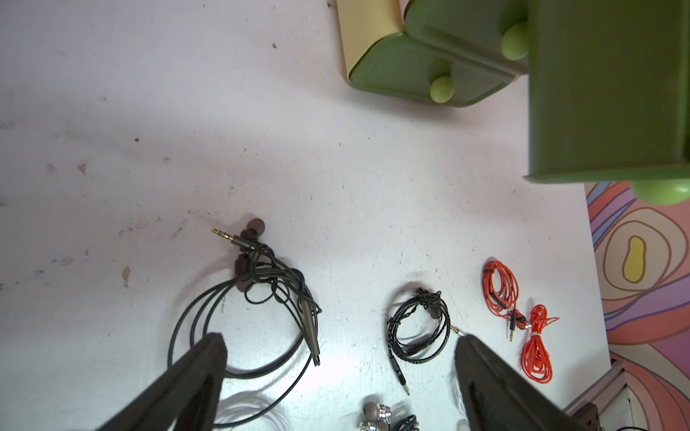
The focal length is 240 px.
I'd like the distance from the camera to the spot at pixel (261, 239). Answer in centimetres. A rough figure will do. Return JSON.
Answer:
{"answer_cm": 18}
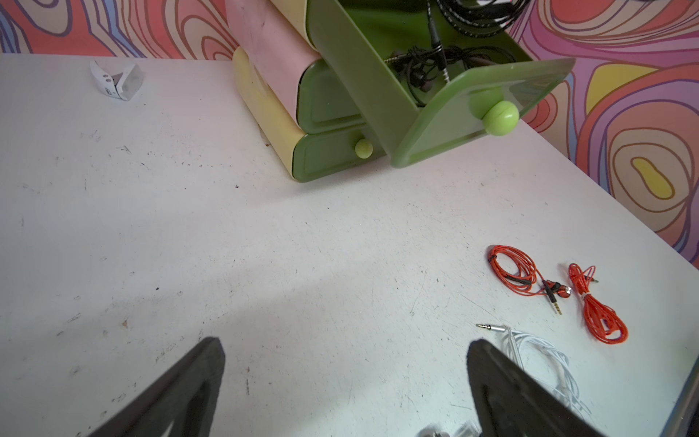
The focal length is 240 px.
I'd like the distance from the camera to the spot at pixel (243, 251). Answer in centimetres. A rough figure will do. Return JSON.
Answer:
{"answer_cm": 25}
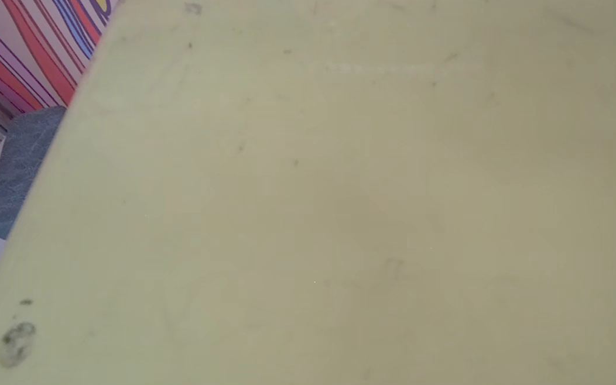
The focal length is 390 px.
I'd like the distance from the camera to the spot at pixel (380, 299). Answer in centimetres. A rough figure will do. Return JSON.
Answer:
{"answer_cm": 7}
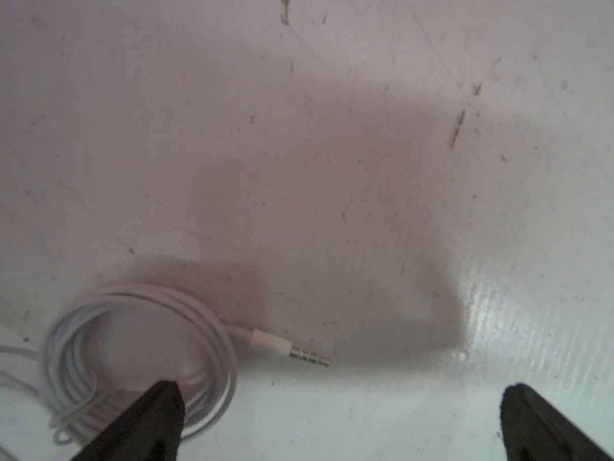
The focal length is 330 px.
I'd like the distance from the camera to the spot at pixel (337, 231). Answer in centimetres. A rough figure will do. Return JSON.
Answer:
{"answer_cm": 10}
